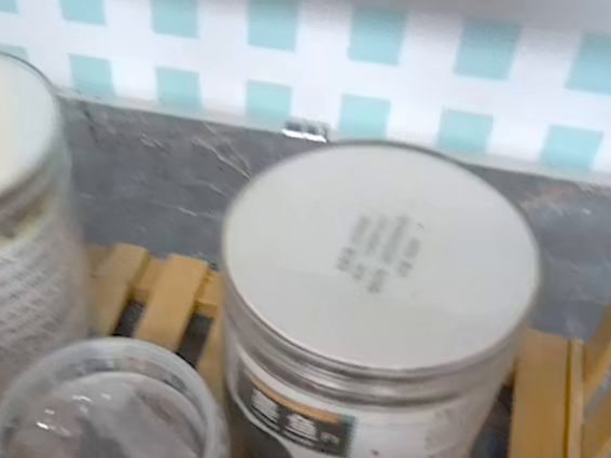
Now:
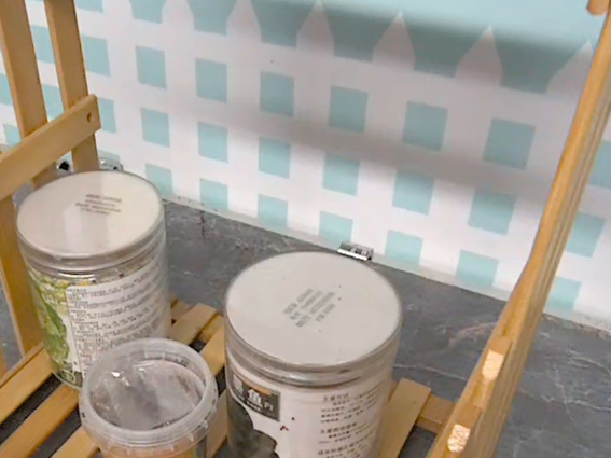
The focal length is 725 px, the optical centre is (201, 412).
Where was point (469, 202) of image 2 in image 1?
[456, 38]
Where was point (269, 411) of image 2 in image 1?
[331, 445]
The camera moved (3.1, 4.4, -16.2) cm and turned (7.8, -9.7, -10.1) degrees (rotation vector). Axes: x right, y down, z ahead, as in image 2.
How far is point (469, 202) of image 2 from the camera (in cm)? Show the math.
Match in image 1: (456, 38)
Lens distortion: small, but non-square pixels can throw off triangulation
Estimated depth ≈ 55.3 cm
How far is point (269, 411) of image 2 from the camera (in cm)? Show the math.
Match in image 1: (331, 445)
Lens distortion: small
With the camera's turn undone = (331, 445) rotated by (-7.8, 9.7, 10.1) degrees = (449, 584)
Shift in x = 449 - 269 = 180 px
Pixels from centre = 449 - 201 = 248 px
Depth = (focal length × move right - pixels from centre × move ahead) / shift = (725 × 3.1 - 248 × (-16.2)) / 180 = (2247.5 - (-4017.6)) / 180 = 6265.1 / 180 = 34.8 cm
